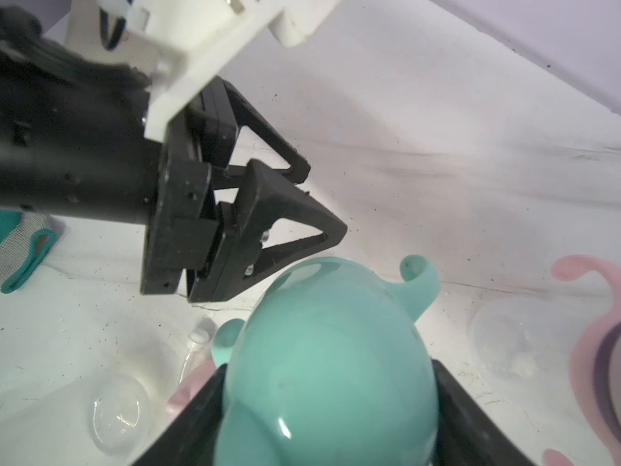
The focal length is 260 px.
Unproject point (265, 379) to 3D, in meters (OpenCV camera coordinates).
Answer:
(-0.011, 0.035, 0.068)

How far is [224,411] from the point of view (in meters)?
0.07

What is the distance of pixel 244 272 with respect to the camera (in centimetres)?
12.6

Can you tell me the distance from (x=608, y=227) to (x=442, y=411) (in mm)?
330

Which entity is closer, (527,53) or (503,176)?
(503,176)

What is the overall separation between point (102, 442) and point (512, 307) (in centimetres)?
39.6

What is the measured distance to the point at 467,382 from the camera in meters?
0.23

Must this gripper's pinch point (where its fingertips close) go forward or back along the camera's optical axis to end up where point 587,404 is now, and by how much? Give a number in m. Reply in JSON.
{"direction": "forward", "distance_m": 0.026}

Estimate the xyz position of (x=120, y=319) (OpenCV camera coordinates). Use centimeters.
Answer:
(-18.6, 7.9, 27.2)

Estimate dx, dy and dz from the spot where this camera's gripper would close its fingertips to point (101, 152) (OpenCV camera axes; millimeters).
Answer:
(-81, -75, 2)

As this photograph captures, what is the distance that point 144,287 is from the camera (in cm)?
11.2

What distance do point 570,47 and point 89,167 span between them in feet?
1.52

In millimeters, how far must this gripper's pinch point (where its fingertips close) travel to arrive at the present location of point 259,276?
59

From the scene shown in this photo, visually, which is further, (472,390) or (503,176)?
(503,176)

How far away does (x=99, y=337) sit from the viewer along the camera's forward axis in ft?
0.89

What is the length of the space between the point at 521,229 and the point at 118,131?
329 millimetres

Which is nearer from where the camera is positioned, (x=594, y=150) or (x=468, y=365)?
(x=468, y=365)

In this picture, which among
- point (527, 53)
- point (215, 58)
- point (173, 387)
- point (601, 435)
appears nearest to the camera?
point (215, 58)

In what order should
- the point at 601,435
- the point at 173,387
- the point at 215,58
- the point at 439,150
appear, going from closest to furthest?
1. the point at 215,58
2. the point at 601,435
3. the point at 173,387
4. the point at 439,150

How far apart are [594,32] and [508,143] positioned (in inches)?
5.68

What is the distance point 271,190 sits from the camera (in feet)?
0.33

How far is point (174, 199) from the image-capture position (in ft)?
0.30

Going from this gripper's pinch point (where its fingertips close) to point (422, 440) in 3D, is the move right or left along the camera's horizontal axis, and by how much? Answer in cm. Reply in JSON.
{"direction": "right", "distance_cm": 2.1}

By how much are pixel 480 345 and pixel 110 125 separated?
0.30 m

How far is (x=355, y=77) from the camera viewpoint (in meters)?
0.30

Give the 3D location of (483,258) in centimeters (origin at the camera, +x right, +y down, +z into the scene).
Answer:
(17.4, 2.4, 25.3)

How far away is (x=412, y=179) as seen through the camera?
10.81 inches
